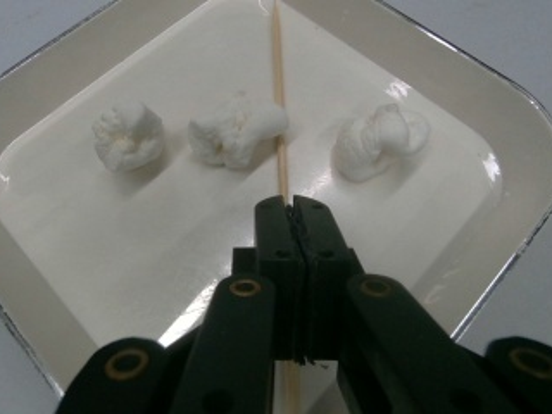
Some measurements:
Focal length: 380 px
Let's figure out how wide the white marshmallow at pixel (130, 126) is. In mm, please. Digits only. Answer: 21
The white marshmallow at pixel (130, 126) is how far from the camera? In mm, please. Digits only. Answer: 110
Which one is closer to the lens, the tray at pixel (94, 247) or the thin wooden stick at pixel (278, 90), in this image? Answer: tray
